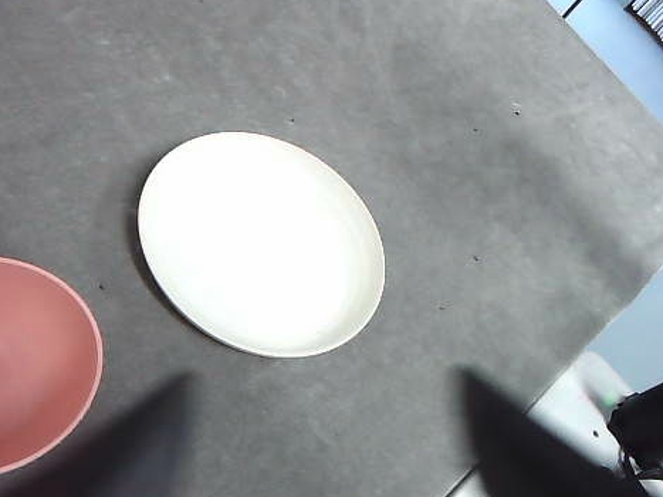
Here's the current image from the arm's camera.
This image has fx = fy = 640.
In the comparison between point column 585, row 284 and point column 250, row 188, the closer to the camera is point column 250, row 188.
Measured from the camera, point column 476, row 117 is 75 cm away.
The distance of point column 650, row 134 from point column 406, row 359 is about 61 cm.
The depth of point column 650, row 134 is 91 cm.
Of point column 406, row 359 and point column 497, row 242, nearest the camera position is point column 406, row 359.
Point column 507, row 196 appears at a camera distance of 69 cm.
